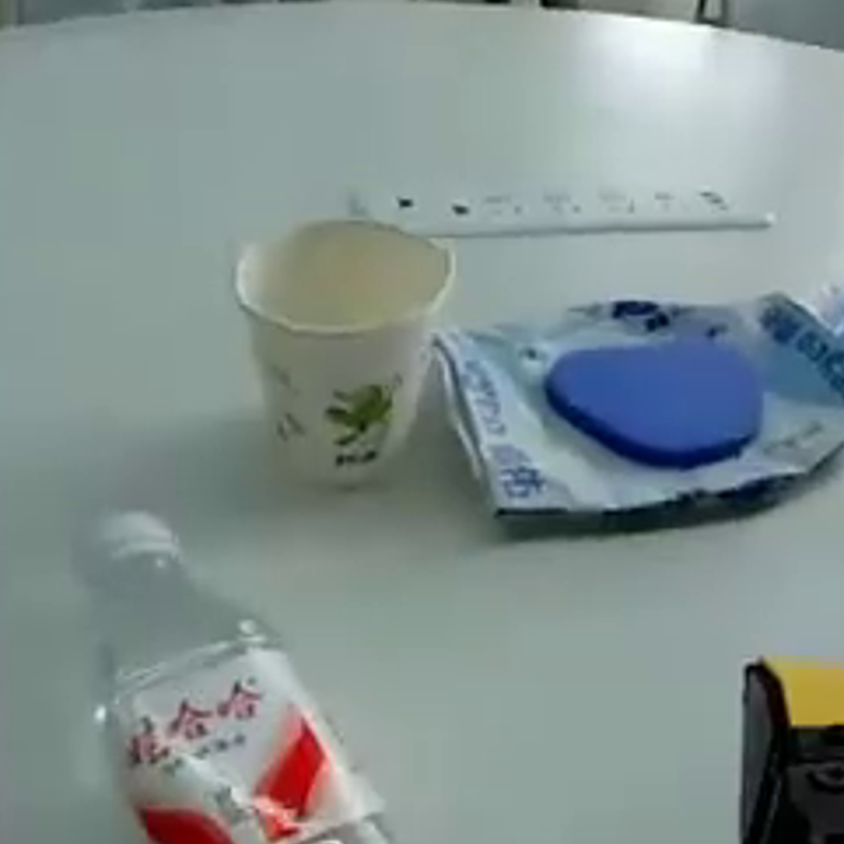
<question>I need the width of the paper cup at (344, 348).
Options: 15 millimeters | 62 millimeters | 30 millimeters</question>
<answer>62 millimeters</answer>
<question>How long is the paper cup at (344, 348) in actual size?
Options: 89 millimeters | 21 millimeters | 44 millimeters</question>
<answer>89 millimeters</answer>
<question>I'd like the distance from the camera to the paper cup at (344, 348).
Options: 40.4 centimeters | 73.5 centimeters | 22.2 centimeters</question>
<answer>22.2 centimeters</answer>
